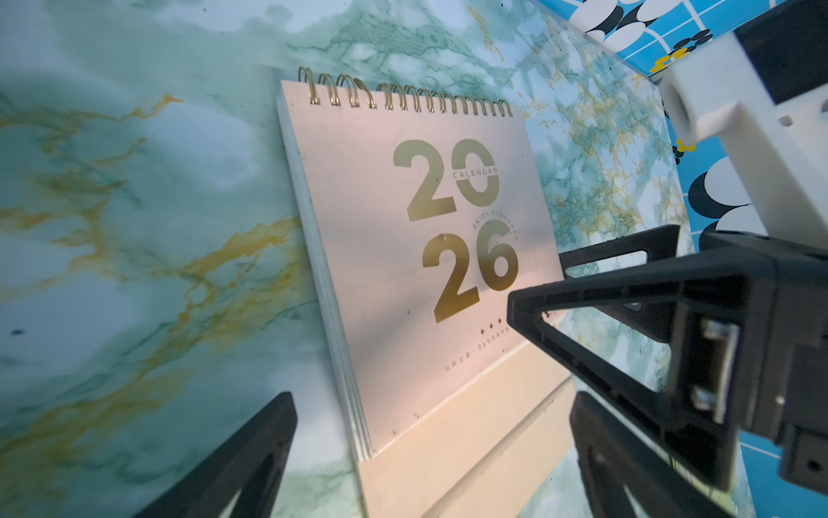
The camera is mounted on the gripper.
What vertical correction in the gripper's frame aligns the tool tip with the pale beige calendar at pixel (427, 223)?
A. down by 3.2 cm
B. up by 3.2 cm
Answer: B
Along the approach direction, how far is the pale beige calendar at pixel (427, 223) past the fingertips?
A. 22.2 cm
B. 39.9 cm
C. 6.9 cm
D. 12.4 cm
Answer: C
